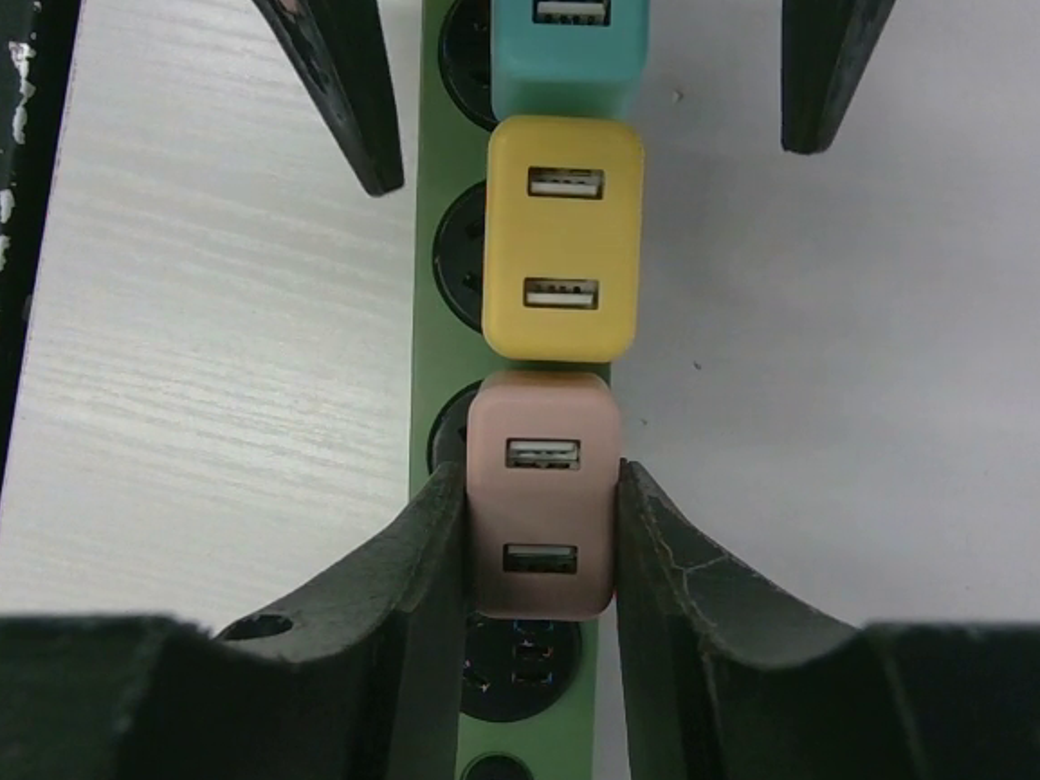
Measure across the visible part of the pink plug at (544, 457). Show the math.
True span ≈ 4.2 cm
Endpoints: (544, 371), (544, 618)
Apparent span = 618 − 371 = 247 px
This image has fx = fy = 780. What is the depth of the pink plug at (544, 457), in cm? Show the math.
Depth = focal length × true span ÷ apparent span = 780 × 4.2 ÷ 247 = 13.3 cm
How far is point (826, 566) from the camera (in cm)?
21.4
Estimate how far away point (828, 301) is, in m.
0.207
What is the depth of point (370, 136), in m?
0.124
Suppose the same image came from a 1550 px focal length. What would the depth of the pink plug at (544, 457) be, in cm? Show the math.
Depth = focal length × true span ÷ apparent span = 1550 × 4.2 ÷ 247 = 26.4 cm
